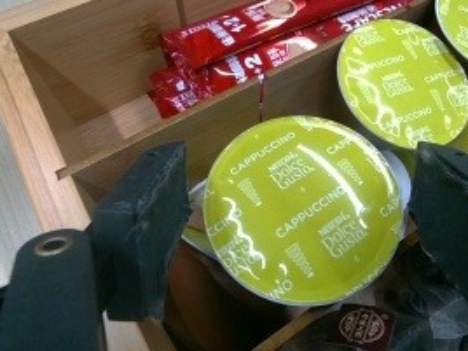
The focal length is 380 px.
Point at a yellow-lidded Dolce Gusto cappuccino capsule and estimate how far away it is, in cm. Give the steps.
Location: (301, 205)
Edges: (217, 252), (387, 167)
Size in pixels = sqrt((387 - 217)^2 + (252 - 167)^2) = 190 px
True size ≈ 4.6 cm
Depth = focal length * true size / size in pixels = 380 * 4.6 / 190 = 9.2 cm
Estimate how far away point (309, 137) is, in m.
0.11
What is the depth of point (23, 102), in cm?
12.4
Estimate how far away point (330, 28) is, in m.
0.18
